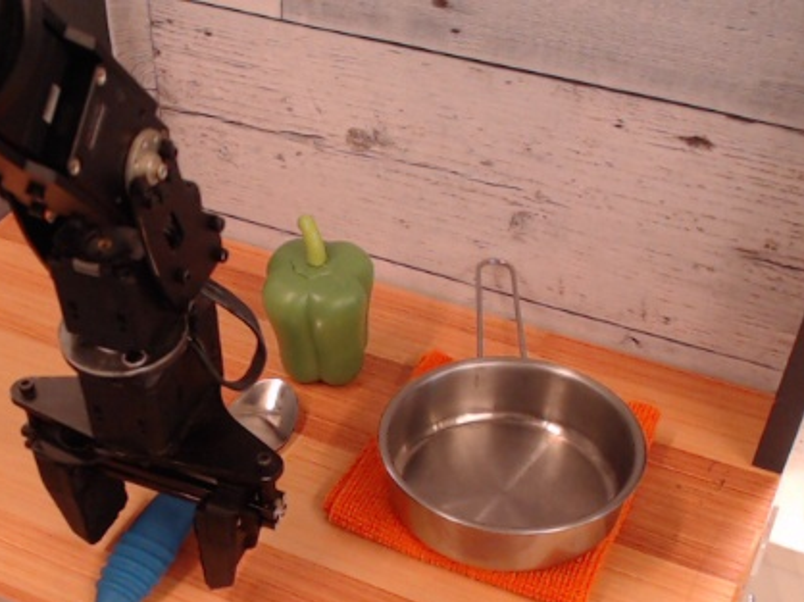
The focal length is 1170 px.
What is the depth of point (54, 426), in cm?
41.2
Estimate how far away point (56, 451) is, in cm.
40.9
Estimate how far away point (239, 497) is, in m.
0.39
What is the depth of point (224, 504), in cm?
39.1
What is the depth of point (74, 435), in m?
0.42
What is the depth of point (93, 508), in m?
0.44
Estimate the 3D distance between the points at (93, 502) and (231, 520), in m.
0.07
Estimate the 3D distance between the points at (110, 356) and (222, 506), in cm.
6.7
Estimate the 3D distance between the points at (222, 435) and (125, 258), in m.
0.08
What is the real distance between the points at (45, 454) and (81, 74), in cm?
16.6
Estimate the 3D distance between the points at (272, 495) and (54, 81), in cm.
16.5
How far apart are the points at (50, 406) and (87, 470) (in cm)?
3.2
